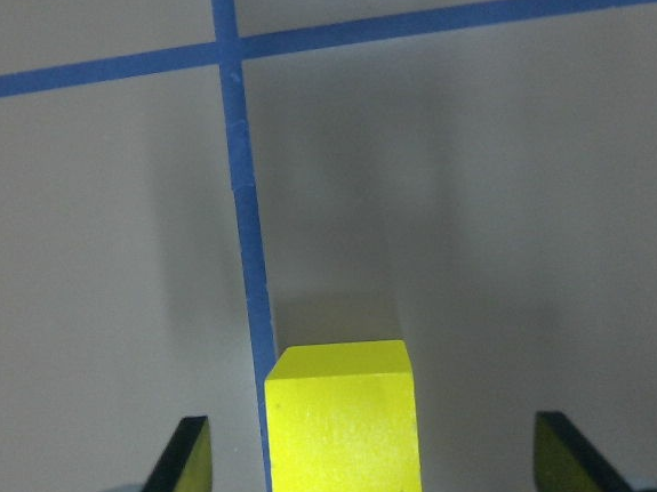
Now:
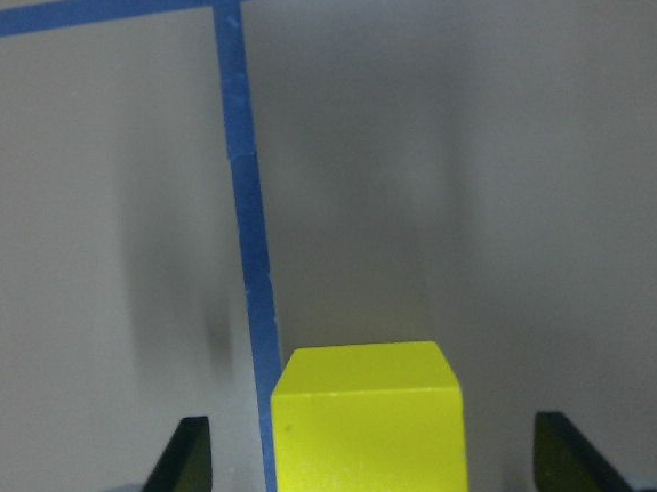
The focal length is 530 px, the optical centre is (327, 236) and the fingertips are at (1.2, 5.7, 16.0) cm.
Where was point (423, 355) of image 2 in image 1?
[392, 351]
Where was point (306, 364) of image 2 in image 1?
[295, 359]
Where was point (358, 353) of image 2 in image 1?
[339, 349]
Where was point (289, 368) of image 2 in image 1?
[281, 362]
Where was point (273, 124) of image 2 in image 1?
[270, 161]
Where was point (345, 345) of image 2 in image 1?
[330, 343]
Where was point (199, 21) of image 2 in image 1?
[207, 76]
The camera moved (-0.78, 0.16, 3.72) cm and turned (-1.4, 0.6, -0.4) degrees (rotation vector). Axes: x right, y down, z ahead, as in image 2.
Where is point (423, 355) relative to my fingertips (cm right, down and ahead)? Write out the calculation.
Match in image 1: (392, 351)
Lens distortion: small
Without the rotation = (392, 351) rotated by (1.4, -0.6, 0.4) degrees = (385, 338)
Parallax in x = 385 - 423 = -38 px
Pixels from centre = 385 - 327 = 58 px
Depth = (focal length * move right - pixels from centre * move ahead) / parallax = (530 * (-0.78) - 58 * 3.72) / (-38) = (-413.4 - 215.76) / (-38) = -629.16 / (-38) = 16.6 cm
Right of the camera = (x - centre x) * depth / focal length = (423 - 327) * 16.6 / 530 = 3.0 cm
Down from the camera = (y - centre y) * depth / focal length = (355 - 236) * 16.6 / 530 = 3.7 cm
Offset = (right, down, depth) - fingertips = (3.0, 3.7, 16.6) - (1.2, 5.7, 16.0) = (1.8, -2.0, 0.6) cm
Between the fingers? no
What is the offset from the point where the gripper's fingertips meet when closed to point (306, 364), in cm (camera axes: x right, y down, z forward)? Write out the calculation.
Match in image 1: (295, 359)
Lens distortion: small
Without the rotation = (295, 359) rotated by (1.4, -0.6, 0.4) degrees = (289, 345)
Parallax in y = 345 - 364 = -19 px
Pixels from centre = 345 - 236 = 109 px
Depth = (focal length * move down - pixels from centre * move ahead) / parallax = (530 * 0.16 - 109 * 3.72) / (-19) = (84.8 - 405.48) / (-19) = -320.68 / (-19) = 16.9 cm
Right of the camera = (x - centre x) * depth / focal length = (306 - 327) * 16.9 / 530 = -0.7 cm
Down from the camera = (y - centre y) * depth / focal length = (364 - 236) * 16.9 / 530 = 4.1 cm
Offset = (right, down, depth) - fingertips = (-0.7, 4.1, 16.9) - (1.2, 5.7, 16.0) = (-1.9, -1.6, 0.9) cm
Between the fingers? maybe
